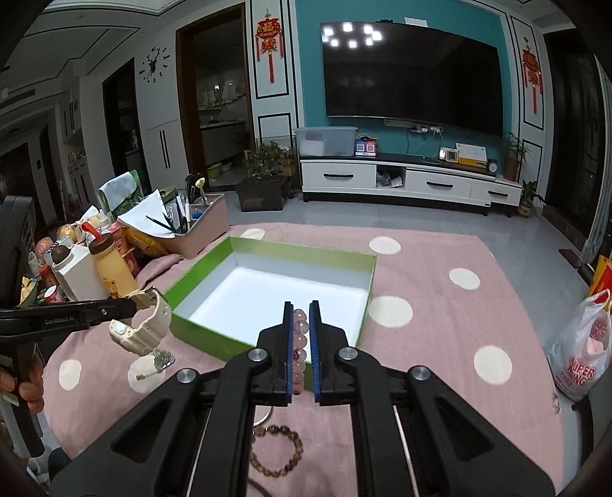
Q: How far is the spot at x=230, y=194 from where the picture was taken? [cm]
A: 242.8 cm
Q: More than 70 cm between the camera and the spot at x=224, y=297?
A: no
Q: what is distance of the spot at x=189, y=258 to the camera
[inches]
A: 20.4 in
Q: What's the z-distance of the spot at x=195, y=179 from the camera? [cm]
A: 56.3 cm
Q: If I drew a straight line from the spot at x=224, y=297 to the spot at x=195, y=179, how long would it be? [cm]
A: 34.8 cm
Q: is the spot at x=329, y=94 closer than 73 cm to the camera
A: no
